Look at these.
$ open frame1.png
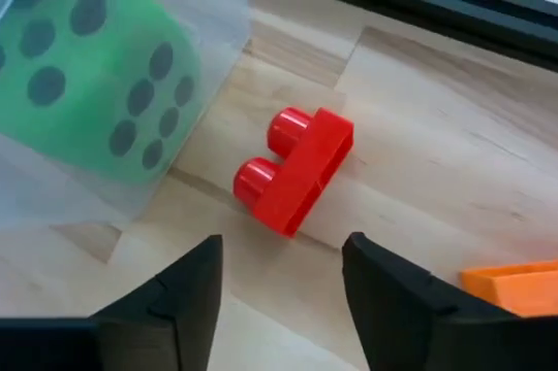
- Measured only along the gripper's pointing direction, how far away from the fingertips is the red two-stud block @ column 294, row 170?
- To be level with the red two-stud block @ column 294, row 170, the gripper must still advance 5.6cm.
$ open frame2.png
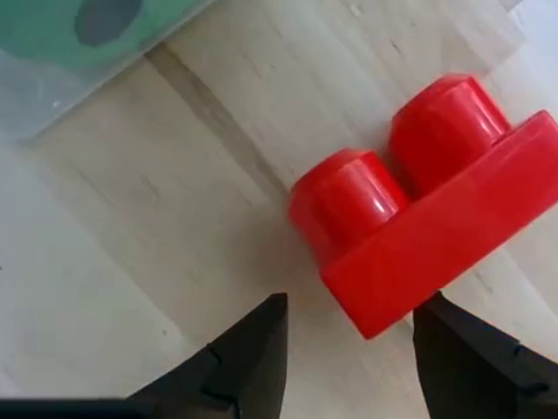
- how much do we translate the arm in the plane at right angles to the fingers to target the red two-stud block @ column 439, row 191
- Before approaching the red two-stud block @ column 439, row 191, the arm must first move 1.8cm to the right and 3.3cm up.
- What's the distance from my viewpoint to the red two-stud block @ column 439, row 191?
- The range from the camera to the red two-stud block @ column 439, row 191 is 9.2cm.
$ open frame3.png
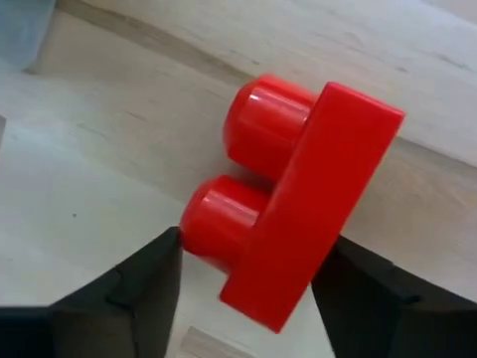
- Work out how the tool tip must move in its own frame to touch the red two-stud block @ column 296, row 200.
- The gripper-frame move from the fingertips to the red two-stud block @ column 296, row 200 is 1.1cm to the right, 2.3cm up and 2.2cm back.
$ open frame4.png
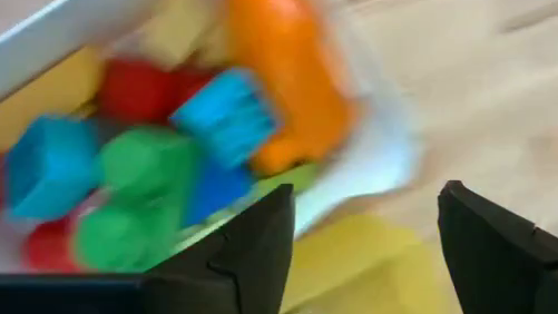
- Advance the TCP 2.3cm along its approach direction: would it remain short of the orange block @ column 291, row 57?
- yes
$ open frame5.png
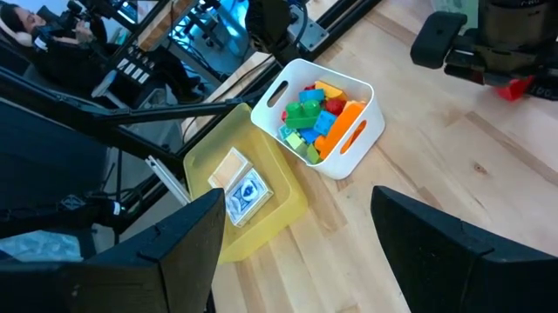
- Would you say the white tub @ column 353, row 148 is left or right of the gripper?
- To line up with the white tub @ column 353, row 148, the gripper must shift right.
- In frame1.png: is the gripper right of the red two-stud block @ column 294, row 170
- no
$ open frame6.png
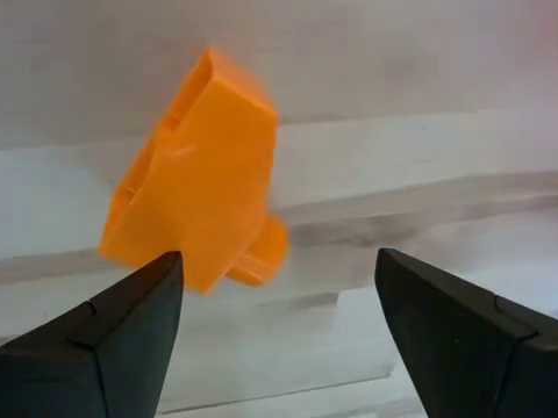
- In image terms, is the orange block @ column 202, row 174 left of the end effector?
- yes
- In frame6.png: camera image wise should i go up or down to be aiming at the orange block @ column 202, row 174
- Per the wrist feed, pointing the jaws at the orange block @ column 202, row 174 needs a move up.
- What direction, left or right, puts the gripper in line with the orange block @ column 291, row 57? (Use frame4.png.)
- Relative to my fingers, the orange block @ column 291, row 57 is on my left.
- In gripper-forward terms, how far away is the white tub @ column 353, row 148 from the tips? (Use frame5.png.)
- The remaining forward travel before the fingers are even with the white tub @ column 353, row 148 is 28.3cm.
